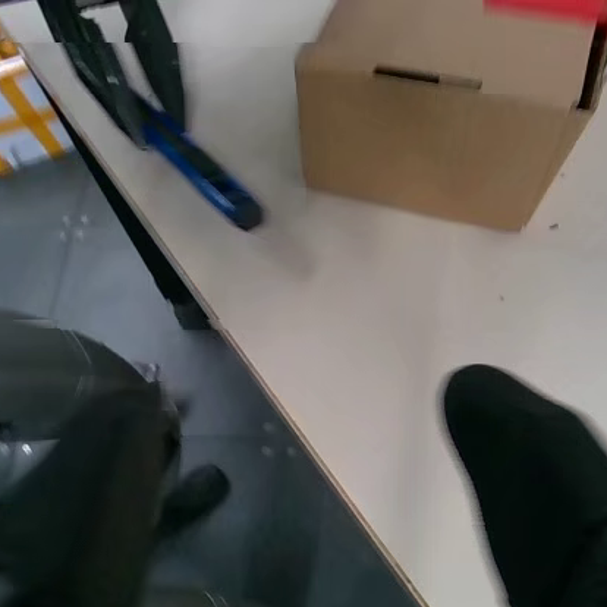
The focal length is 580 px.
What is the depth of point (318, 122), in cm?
21.6
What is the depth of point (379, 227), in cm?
23.9
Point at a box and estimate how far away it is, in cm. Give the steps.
Pixel: (446, 109)
Edge pixels: (299, 115), (591, 115)
Apparent span = 591 - 299 = 292 px
Physical span ≈ 9.8 cm
Depth = focal length · physical span / apparent span = 580 · 9.8 / 292 = 19.5 cm
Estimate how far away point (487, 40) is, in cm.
19.4
